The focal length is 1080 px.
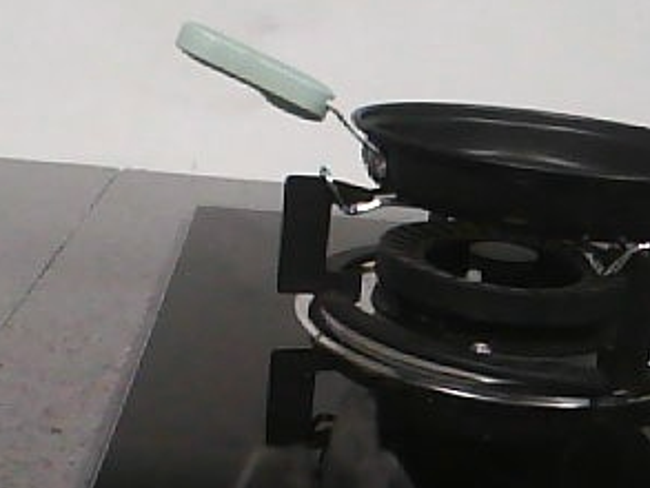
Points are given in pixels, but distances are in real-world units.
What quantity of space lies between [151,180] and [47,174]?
2.61 inches

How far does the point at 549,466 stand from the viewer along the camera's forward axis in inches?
14.09

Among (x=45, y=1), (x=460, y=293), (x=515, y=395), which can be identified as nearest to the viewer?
(x=515, y=395)

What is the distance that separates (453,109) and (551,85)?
221 mm

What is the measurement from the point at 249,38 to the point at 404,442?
16.28 inches

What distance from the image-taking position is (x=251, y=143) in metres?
0.74

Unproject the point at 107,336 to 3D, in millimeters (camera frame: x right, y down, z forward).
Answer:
(-90, 38, 450)

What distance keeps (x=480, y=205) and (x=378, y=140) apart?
0.05 meters

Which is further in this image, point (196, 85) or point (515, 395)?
point (196, 85)

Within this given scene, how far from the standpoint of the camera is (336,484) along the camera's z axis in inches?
4.48

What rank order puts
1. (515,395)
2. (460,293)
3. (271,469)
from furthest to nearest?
1. (460,293)
2. (515,395)
3. (271,469)

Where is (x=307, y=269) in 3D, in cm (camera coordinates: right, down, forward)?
(-0.7, 1.1, 45.5)

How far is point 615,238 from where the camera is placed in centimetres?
39.5

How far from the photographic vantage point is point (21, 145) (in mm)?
737

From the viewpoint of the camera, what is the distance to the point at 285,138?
2.434 feet

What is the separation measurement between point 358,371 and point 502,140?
0.17 m

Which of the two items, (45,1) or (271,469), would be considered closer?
(271,469)

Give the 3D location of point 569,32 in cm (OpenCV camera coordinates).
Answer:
(16.1, -14.0, 72.3)

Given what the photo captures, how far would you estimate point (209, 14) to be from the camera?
713 millimetres

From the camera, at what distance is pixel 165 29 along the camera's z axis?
2.347ft

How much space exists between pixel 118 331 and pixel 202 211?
19.4cm

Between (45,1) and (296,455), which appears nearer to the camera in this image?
(296,455)

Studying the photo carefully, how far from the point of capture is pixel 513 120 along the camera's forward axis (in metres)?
0.54
